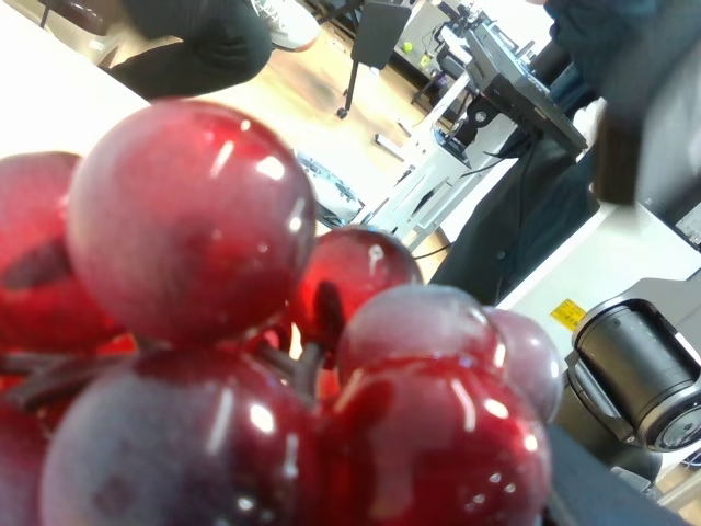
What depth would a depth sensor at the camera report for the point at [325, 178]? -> ~1.46 meters
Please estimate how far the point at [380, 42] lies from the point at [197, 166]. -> ~3.20 meters
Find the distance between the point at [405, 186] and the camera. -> ~1.12 meters
